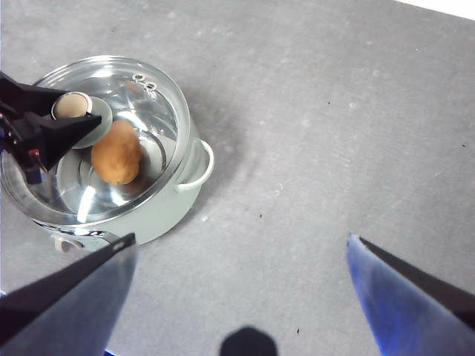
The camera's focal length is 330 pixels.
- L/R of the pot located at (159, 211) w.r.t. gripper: left
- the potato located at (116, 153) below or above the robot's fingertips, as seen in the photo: above
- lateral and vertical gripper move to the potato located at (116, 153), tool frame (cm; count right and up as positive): (-16.9, -6.0)
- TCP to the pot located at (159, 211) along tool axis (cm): 26.4
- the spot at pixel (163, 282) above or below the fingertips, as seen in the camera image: below
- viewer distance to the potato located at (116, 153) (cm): 44.6
